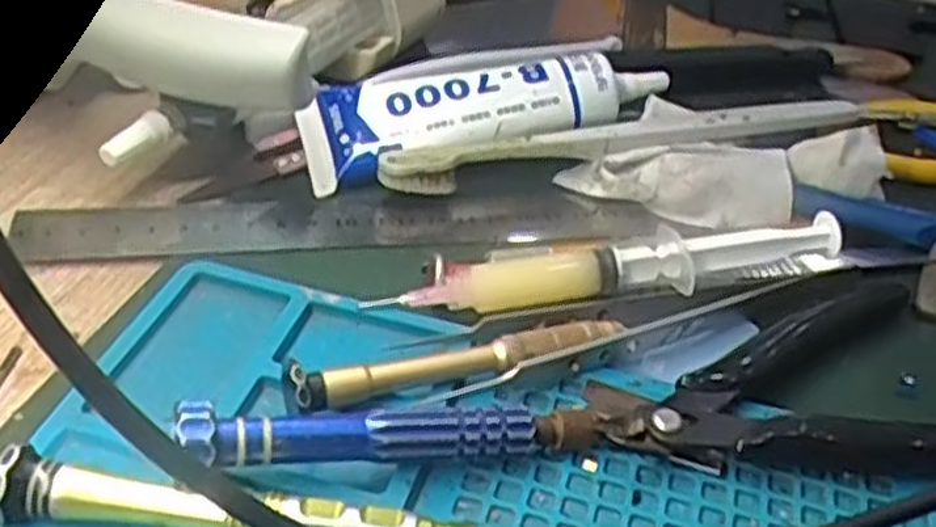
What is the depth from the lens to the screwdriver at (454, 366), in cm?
24.7
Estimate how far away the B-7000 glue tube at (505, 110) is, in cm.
34.9
